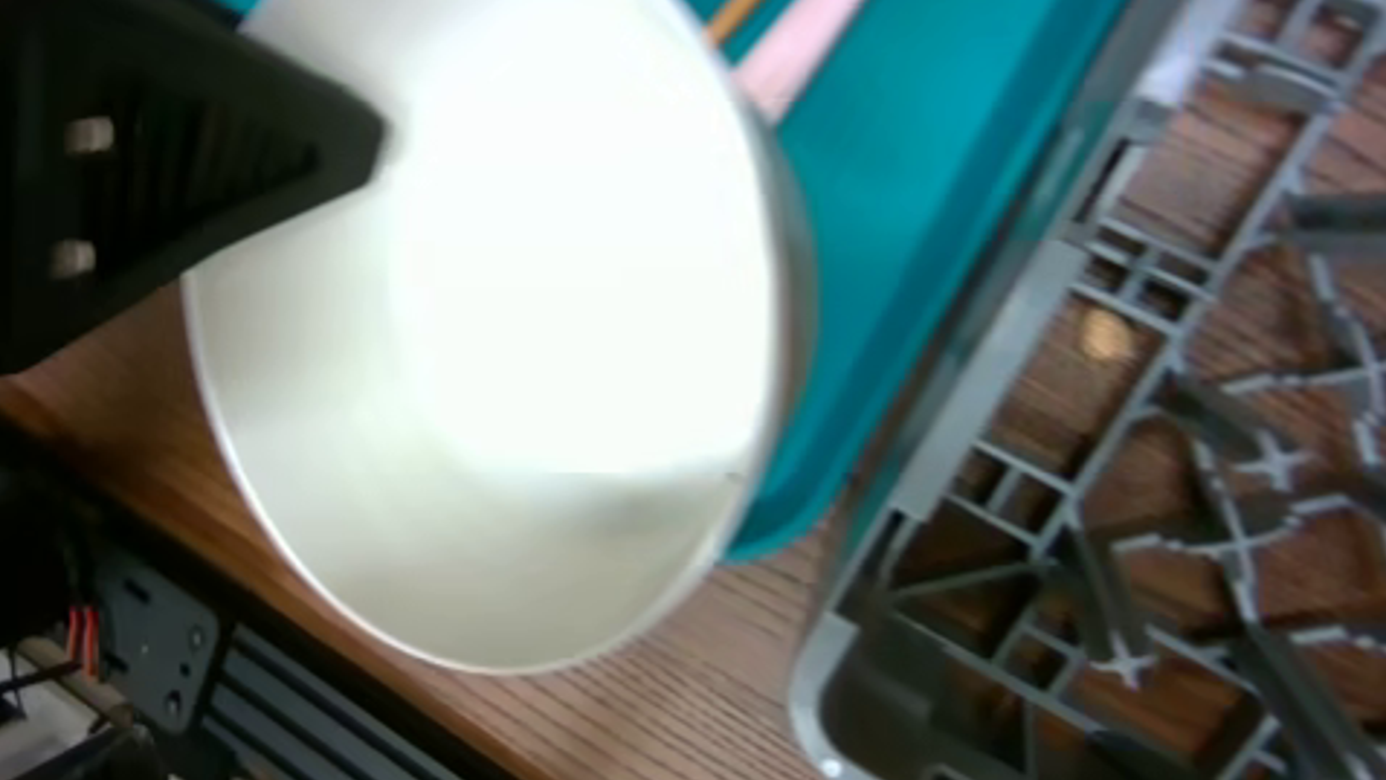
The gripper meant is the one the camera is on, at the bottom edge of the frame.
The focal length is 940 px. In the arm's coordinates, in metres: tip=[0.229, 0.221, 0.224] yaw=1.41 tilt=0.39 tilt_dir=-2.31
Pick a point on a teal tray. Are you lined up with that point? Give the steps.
Teal tray: pixel (914, 131)
Going straight down, the gripper lands at: (844, 400)
Offset right in the picture ≈ 0.016 m
Offset up in the picture ≈ 0.083 m
Picture right, in the arm's axes = (cos(yaw), sin(yaw)) = (cos(1.41), sin(1.41)) = (0.160, 0.987)
Picture up, in the arm's axes = (-sin(yaw), cos(yaw)) = (-0.987, 0.160)
Move = offset right × picture right + offset up × picture up = 0.016 × (0.160, 0.987) + 0.083 × (-0.987, 0.160) = (-0.079, 0.029) m
Target = tip + move = (0.229, 0.221) + (-0.079, 0.029) = (0.150, 0.250) m
Distance to move = √((-0.079)² + 0.029²) = 0.084 m
Lined up (within 0.02 m)? 0.084 ≥ 0.02, so no
